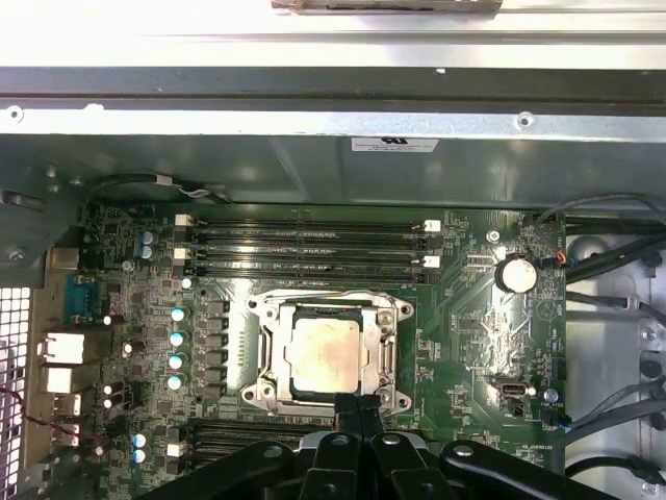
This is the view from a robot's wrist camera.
**Question:** Say the depth of the cpu cover seen at (387, 350).
**Answer:** ~24.4 centimetres

**Question:** Depth to the round coin battery seen at (516, 274), please.
**Answer:** ~24.4 centimetres

**Question:** what depth is the surface at (566, 333) at
**Answer:** ~25.9 centimetres

**Question:** Looking at this photo, is the surface at (212, 334) or the surface at (302, 32) farther from where the picture was taken?
**Answer:** The surface at (302, 32)

**Question:** So is the surface at (152, 199) further from the camera than 30 centimetres, would you say?
**Answer:** No

